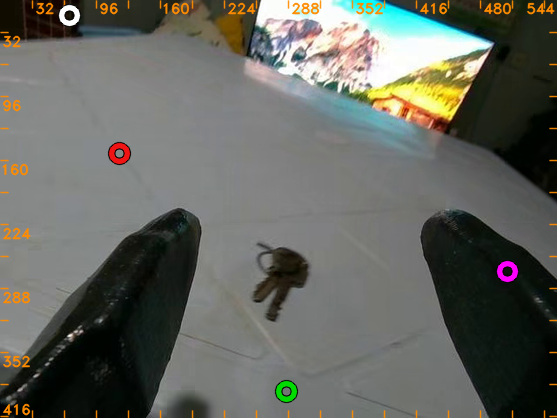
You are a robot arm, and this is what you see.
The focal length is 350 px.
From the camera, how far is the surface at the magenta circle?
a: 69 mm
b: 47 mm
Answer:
a
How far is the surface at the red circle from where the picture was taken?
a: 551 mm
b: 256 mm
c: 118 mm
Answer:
b
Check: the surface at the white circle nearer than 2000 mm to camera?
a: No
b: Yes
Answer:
b
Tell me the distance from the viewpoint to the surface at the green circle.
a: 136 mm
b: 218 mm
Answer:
a
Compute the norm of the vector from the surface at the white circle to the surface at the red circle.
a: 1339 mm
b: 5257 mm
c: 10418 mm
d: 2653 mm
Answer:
a
